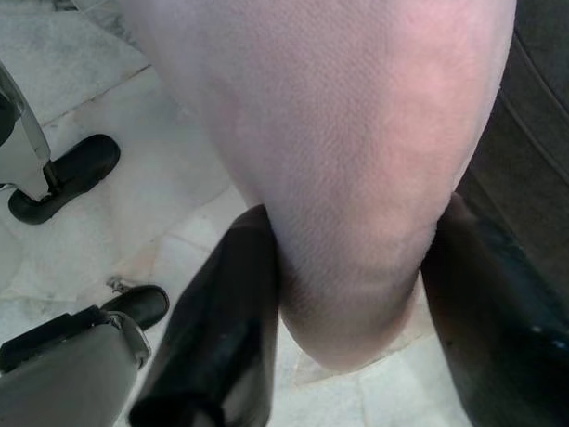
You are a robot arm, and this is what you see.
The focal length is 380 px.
[INFO] point (383,105) distance from lens: 6.0 centimetres
[INFO] farthest of point (502,131) and point (523,273): point (502,131)
[INFO] point (523,273) ↔ point (383,105) distance: 3.5 centimetres
